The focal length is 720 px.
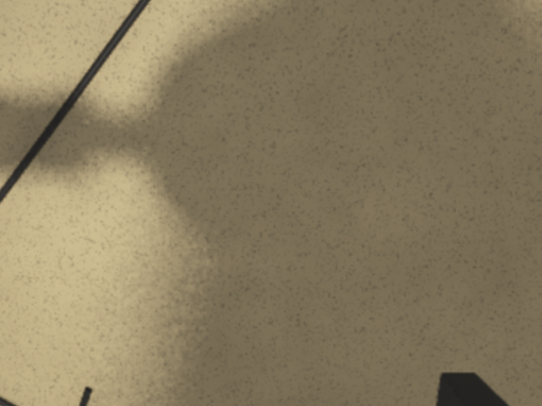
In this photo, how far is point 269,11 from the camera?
34.4 centimetres

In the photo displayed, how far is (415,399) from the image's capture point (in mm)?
398

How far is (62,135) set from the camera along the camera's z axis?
1.152 ft

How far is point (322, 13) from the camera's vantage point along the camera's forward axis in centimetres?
34.6

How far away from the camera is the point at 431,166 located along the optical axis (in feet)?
1.206

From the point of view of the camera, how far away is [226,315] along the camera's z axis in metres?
0.380

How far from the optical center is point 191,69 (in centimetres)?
34.8
